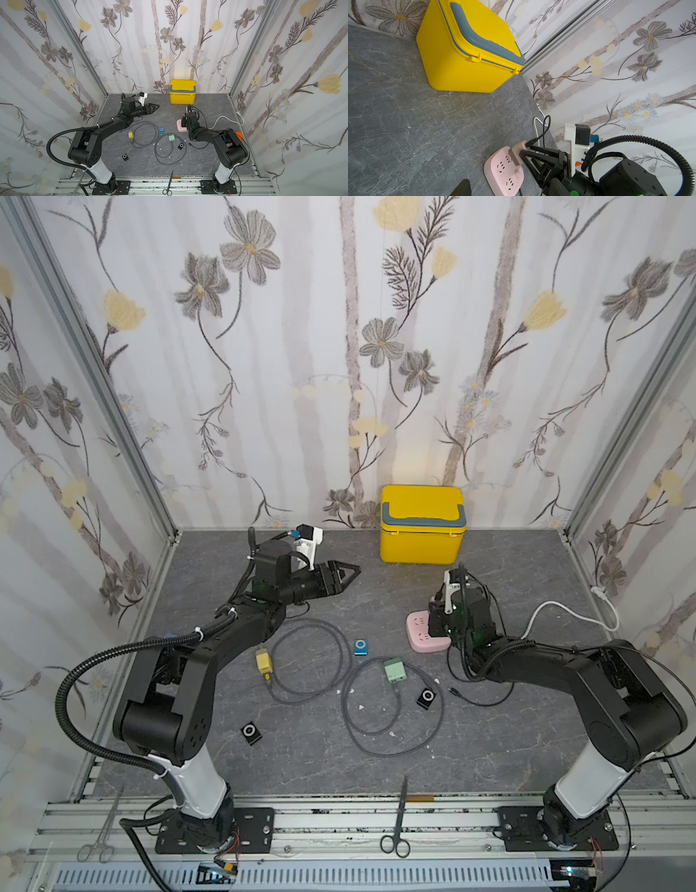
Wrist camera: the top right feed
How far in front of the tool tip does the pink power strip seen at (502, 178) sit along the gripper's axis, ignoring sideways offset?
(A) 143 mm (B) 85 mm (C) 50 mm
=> A
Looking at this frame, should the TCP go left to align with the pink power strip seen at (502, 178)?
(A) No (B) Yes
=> B
